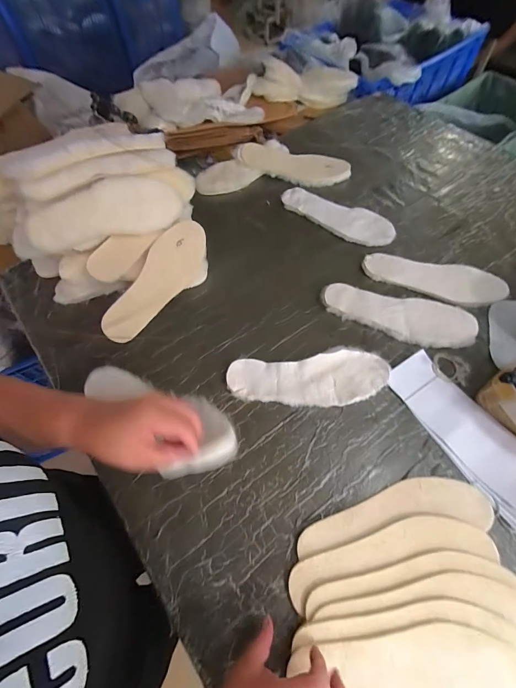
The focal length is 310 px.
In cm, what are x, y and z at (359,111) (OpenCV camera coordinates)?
(30.3, -69.7, 93.2)

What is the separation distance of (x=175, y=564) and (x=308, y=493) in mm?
205

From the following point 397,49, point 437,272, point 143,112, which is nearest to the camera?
point 437,272

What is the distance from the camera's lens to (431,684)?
1.125 ft

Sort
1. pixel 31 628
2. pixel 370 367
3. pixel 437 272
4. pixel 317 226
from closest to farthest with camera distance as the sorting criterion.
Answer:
pixel 31 628 → pixel 370 367 → pixel 437 272 → pixel 317 226

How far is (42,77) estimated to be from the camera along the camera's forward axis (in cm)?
114.8

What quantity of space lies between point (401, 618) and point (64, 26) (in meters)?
2.52

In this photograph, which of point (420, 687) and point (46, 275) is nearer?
point (420, 687)

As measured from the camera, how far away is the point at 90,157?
21.43 inches

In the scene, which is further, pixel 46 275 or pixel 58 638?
pixel 46 275

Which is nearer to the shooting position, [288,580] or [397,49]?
[288,580]

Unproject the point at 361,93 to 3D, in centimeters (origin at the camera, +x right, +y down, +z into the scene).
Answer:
(33.9, -81.8, 101.5)

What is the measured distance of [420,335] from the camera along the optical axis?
0.56 metres

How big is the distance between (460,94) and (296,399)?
146.6 cm

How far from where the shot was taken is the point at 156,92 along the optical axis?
940mm

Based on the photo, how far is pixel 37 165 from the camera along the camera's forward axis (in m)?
0.54

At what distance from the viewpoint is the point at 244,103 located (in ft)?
3.24

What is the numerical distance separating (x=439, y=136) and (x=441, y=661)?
109.6 cm

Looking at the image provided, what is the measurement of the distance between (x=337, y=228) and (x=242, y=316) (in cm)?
30.6

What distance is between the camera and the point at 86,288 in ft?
1.94

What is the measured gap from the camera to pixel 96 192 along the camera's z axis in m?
0.55

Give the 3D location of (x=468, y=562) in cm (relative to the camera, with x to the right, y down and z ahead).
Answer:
(26.9, 28.0, 39.8)

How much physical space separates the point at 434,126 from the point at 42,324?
1118 mm
